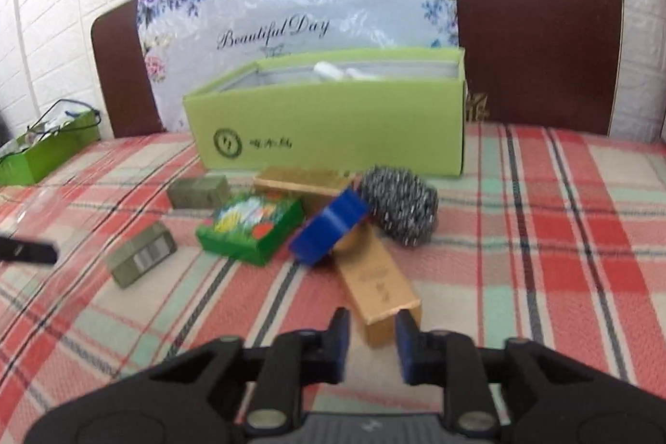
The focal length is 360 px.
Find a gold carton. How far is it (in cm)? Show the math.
Pixel: (379, 290)
Endpoints: (351, 297), (399, 269)
Span in pixels = sqrt((399 - 351)**2 + (297 - 269)**2) = 56 px
Physical span ~ 3.1 cm
Depth = focal length * physical span / span in pixels = 360 * 3.1 / 56 = 19.9 cm
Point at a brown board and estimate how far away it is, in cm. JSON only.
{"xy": [539, 9], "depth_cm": 32.5}
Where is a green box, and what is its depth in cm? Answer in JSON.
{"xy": [269, 111], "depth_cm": 30.6}
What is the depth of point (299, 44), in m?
0.414
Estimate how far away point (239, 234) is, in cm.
23.8
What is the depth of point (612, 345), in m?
0.165
